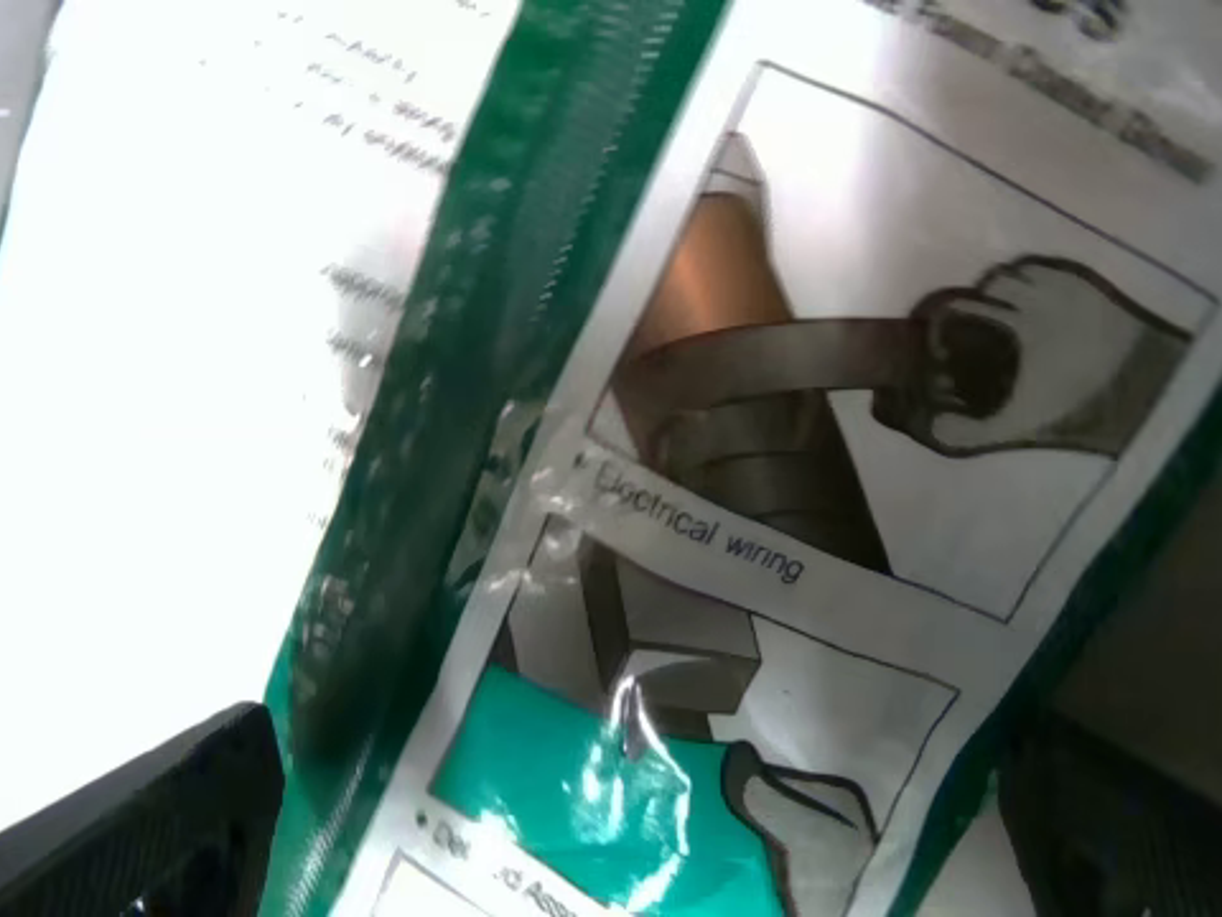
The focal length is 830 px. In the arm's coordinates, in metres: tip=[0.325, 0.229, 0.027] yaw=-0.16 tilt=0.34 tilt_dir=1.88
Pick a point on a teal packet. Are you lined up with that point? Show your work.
Teal packet: at (887, 268)
Where the gripper would land: (634, 728)
Offset right in the picture ~ 0.028 m
Offset up in the picture ~ 0.055 m
Picture right, in the arm's axes = (cos(yaw), sin(yaw)) = (cos(-0.16), sin(-0.16)) = (0.987, -0.159)
Picture up, in the arm's axes = (-sin(yaw), cos(yaw)) = (0.159, 0.987)
Move = offset right * picture right + offset up * picture up = 0.028 * (0.987, -0.159) + 0.055 * (0.159, 0.987) = (0.036, 0.050) m
New position = tip + move = (0.325, 0.229) + (0.036, 0.050) = (0.361, 0.279) m
Length of the move = sqrt(0.036**2 + 0.050**2) = 0.062 m
Lined up (within 0.02 m)? 0.062 >= 0.02, so no
